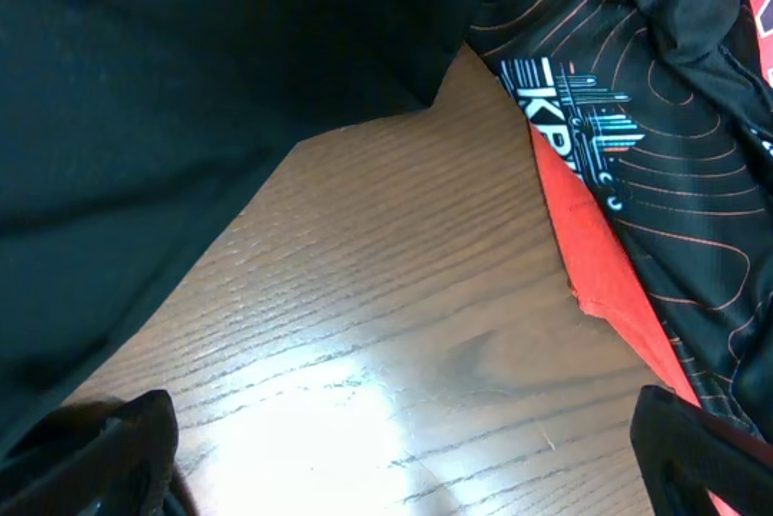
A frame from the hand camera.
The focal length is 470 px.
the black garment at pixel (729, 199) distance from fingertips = 19.2 centimeters
